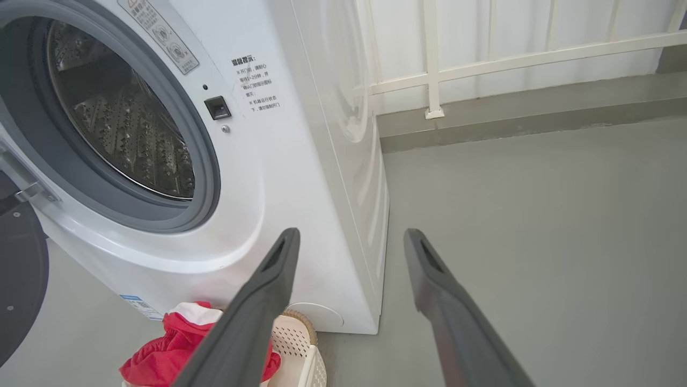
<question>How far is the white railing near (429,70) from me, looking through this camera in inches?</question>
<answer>about 40.2 inches</answer>
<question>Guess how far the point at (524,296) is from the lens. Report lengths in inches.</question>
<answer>about 19.3 inches</answer>
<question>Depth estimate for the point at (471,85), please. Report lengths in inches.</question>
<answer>about 45.0 inches</answer>
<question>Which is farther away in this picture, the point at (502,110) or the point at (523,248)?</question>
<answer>the point at (502,110)</answer>
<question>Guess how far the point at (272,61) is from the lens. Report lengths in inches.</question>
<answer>about 8.9 inches</answer>
